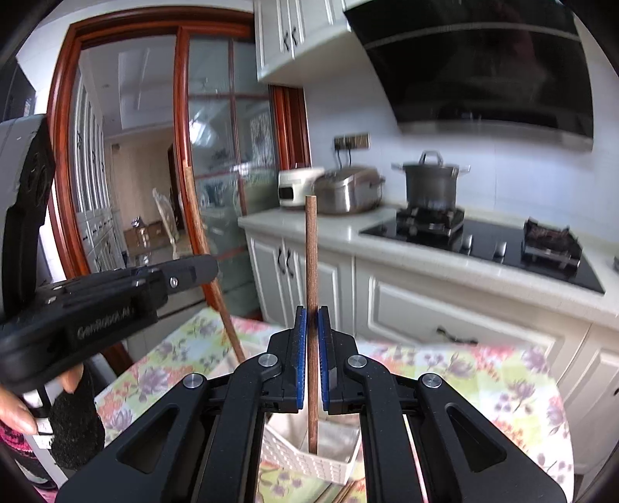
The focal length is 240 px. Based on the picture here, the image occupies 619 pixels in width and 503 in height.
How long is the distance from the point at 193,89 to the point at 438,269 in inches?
59.54

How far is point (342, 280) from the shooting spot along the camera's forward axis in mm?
831

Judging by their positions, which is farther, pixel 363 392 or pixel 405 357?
pixel 405 357

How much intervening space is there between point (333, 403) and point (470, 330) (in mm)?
618

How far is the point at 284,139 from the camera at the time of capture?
4.887ft

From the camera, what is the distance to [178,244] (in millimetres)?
2364

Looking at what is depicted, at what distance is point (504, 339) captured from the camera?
42.4 centimetres

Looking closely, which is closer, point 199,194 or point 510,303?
point 510,303

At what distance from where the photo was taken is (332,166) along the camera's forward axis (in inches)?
56.33

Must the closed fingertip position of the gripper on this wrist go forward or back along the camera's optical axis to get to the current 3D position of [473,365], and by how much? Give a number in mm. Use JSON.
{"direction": "forward", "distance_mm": 187}

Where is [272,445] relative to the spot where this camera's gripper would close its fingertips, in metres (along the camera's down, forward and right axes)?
(0.146, 0.045, -0.039)

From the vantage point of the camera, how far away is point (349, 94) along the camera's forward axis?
1.140 metres

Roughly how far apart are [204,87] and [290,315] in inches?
56.35

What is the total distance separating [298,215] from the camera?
3.840 ft

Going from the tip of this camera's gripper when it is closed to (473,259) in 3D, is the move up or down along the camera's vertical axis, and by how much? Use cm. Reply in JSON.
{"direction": "up", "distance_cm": 2.8}

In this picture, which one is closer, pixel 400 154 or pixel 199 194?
pixel 400 154

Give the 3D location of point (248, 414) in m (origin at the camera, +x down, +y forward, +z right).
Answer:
(0.042, 0.052, -0.017)

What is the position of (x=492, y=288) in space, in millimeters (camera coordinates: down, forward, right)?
(73, 417, 405)

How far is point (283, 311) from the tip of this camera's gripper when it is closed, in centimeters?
116.5

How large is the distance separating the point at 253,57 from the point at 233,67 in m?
0.187

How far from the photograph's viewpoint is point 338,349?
87 millimetres

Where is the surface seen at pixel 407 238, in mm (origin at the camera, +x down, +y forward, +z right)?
(-53, 690, 294)

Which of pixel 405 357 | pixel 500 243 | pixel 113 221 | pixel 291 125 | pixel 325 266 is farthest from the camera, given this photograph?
pixel 113 221

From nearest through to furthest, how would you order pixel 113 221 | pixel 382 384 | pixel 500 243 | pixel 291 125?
1. pixel 382 384
2. pixel 500 243
3. pixel 291 125
4. pixel 113 221

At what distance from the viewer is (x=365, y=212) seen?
1.077 metres

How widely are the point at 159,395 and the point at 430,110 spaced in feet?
3.995

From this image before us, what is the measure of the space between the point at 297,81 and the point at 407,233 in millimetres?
1225
